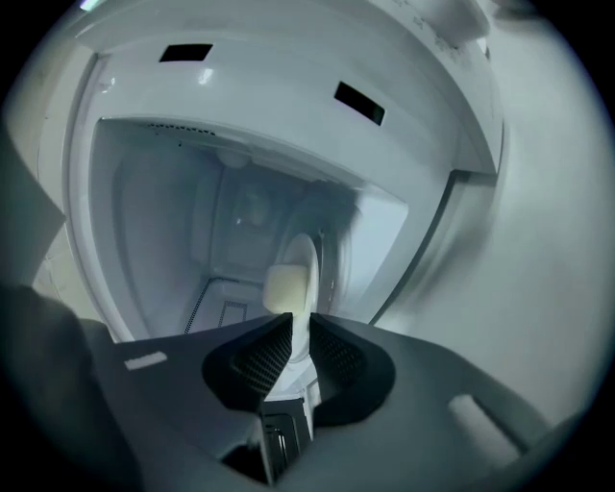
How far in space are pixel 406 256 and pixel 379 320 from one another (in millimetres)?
76

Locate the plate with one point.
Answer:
(305, 258)

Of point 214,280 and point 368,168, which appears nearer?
point 368,168

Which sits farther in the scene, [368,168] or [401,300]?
[401,300]

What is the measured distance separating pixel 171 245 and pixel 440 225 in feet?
1.07

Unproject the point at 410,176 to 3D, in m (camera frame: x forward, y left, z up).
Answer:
(0.065, -0.057, 0.036)

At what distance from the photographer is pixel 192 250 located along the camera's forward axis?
25.1 cm

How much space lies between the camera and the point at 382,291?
0.10 metres

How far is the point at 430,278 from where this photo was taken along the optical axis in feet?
0.30

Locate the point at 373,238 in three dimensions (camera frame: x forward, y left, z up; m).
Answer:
(0.099, -0.048, 0.003)

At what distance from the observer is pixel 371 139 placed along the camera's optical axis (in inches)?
2.13

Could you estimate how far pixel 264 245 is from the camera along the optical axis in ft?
1.15

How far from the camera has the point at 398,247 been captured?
0.08m

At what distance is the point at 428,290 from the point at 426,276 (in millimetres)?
11

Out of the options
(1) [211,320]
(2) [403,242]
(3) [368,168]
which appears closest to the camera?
(3) [368,168]

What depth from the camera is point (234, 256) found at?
345 mm

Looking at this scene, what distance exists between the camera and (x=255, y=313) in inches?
12.42

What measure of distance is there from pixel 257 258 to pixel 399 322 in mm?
330
